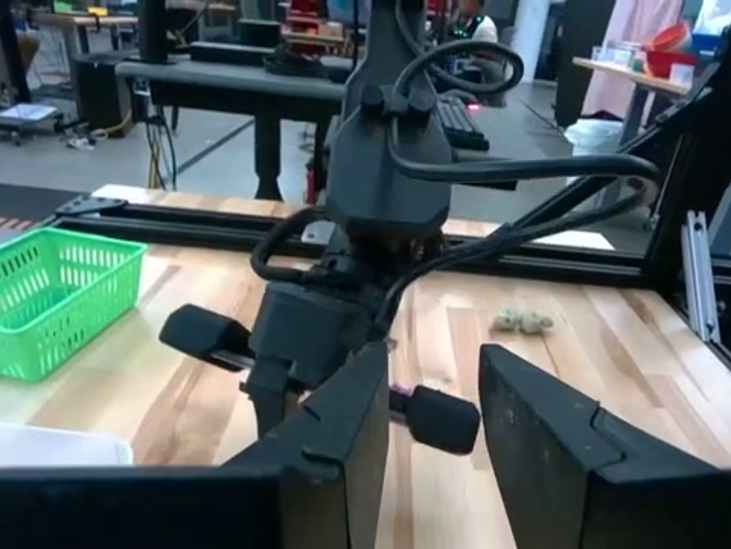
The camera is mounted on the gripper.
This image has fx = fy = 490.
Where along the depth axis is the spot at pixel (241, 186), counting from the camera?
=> It's about 3.125 m away.
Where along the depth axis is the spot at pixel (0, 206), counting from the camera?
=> It's about 2.634 m away.
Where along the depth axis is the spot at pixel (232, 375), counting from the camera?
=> It's about 0.401 m away.
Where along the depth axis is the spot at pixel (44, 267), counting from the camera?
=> It's about 0.482 m away.
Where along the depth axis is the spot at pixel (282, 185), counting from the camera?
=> It's about 3.021 m away.
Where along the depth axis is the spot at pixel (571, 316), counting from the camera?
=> It's about 0.523 m away.
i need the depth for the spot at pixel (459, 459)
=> 0.339 m, roughly.
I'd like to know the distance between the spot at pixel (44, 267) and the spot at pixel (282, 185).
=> roughly 2.602 m
